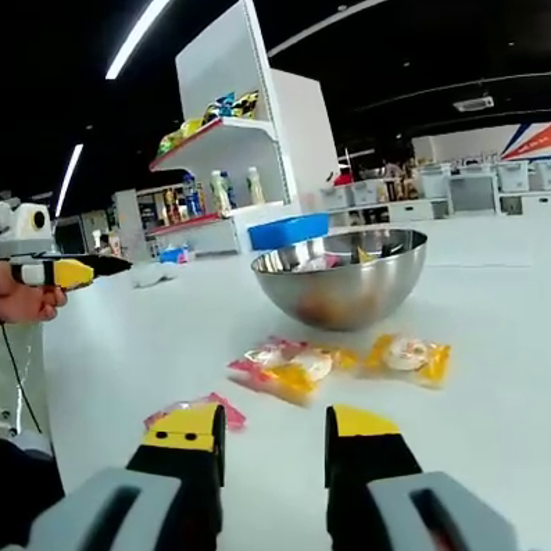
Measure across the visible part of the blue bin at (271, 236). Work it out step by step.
True size ≈ 31.7 cm
Edges: (251, 241), (328, 222)
Apparent size = √((328 - 251)² + (241 - 222)²) = 79 px
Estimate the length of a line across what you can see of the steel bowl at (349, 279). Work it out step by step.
True size ≈ 15.2 cm
Edges: (267, 295), (421, 269)
Apparent size = √((421 - 267)² + (295 - 269)²) = 156 px
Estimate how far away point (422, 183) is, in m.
2.084
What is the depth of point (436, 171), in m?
1.969
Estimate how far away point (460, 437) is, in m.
0.129
